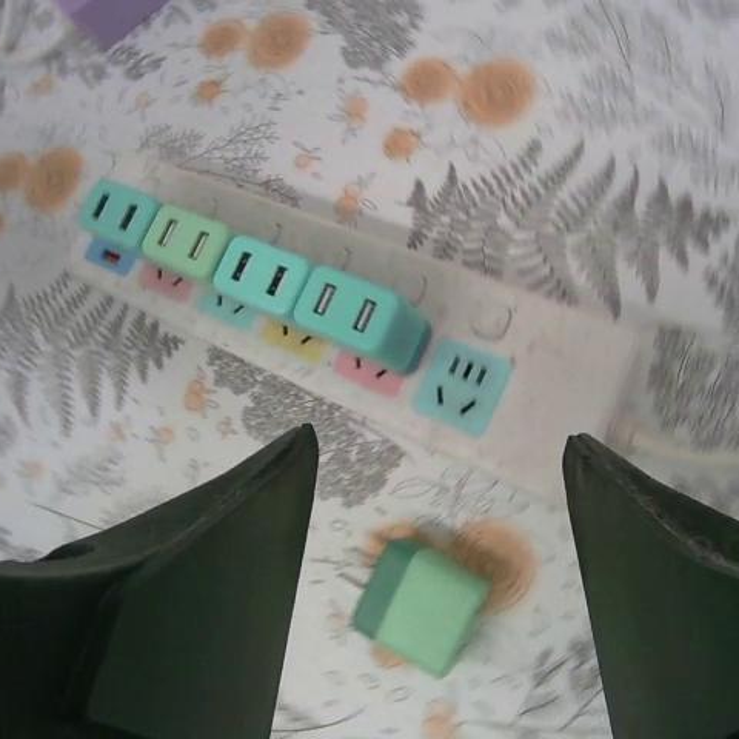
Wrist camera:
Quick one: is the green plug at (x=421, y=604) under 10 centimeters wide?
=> Yes.
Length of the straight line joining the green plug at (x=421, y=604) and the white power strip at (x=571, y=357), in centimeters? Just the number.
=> 11.7
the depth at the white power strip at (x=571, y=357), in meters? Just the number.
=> 0.246
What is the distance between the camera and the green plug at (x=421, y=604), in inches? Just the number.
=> 9.6
